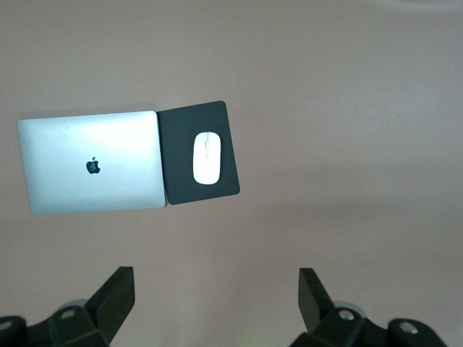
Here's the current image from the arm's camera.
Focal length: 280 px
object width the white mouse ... 5.7 cm
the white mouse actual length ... 11.1 cm
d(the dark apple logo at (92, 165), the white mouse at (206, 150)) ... 25.3 cm
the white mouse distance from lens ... 59.8 cm
